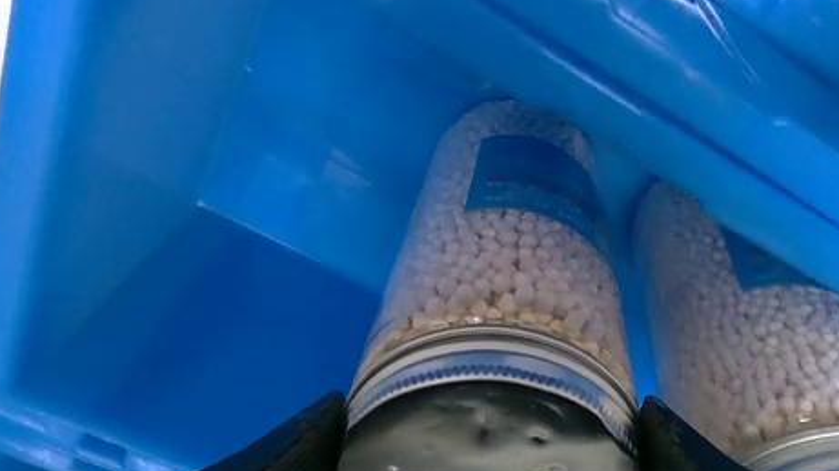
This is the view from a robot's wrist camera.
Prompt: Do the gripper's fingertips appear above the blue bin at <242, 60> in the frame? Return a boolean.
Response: False.

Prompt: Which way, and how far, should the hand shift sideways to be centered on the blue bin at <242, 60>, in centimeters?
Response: Around 8 cm to the left.

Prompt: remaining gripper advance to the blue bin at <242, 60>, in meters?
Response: 0.13 m.

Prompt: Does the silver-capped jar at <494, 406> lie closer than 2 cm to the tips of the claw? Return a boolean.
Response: false

